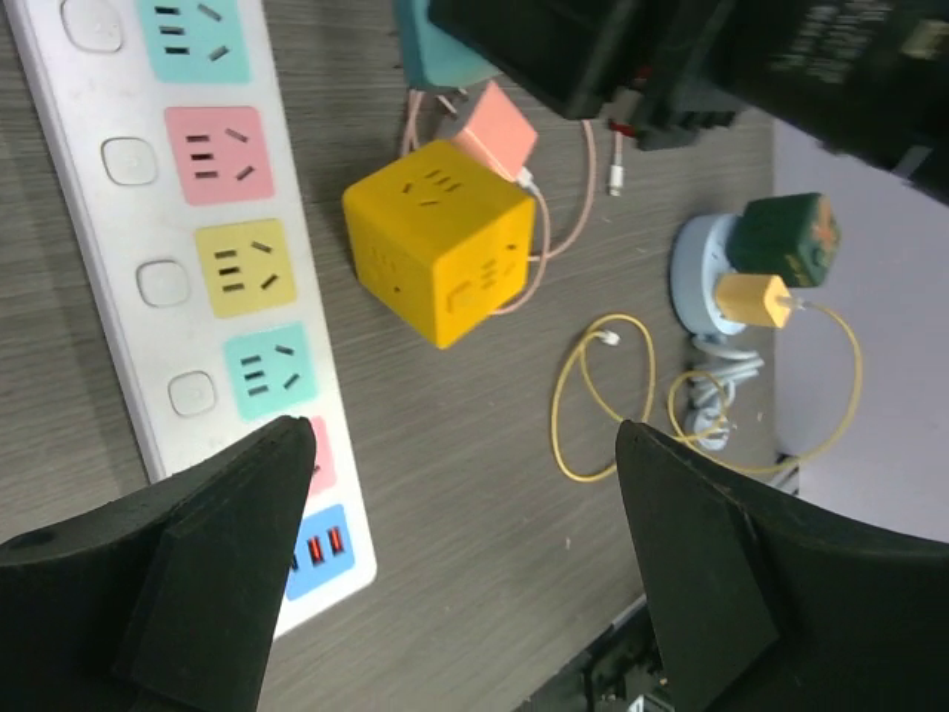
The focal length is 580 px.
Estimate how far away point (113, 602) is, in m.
0.07
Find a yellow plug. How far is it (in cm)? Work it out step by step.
Position in the image: (756, 300)
Opposite edges: (753, 275), (753, 325)
Size in the image = 325 - 275 = 50 px
Real size ≈ 3.9 cm
Depth = focal length × real size / size in the image = 580 × 3.9 / 50 = 45.2 cm
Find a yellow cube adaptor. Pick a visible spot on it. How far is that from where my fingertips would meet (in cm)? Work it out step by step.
Where the fingertips would meet: pixel (462, 430), depth ≈ 14.9 cm
Yellow cube adaptor: pixel (439, 226), depth ≈ 23.1 cm
Forward = object depth - fingertip depth = 23.1 - 14.9 = 8.2 cm
Right of the fingertips ≈ -1.1 cm
Down from the fingertips ≈ -7.1 cm
Distance = √(forward² + right² + down²) = √(8.2² + (-1.1)² + (-7.1)²) = 10.9 cm
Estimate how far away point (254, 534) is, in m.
0.11
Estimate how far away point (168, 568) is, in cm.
7.8
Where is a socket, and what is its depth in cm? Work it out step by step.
Position in the image: (218, 147)
Opposite edges: (210, 107), (229, 202)
Size in the image = √((229 - 210)² + (202 - 107)²) = 97 px
Real size ≈ 3.3 cm
Depth = focal length × real size / size in the image = 580 × 3.3 / 97 = 19.7 cm
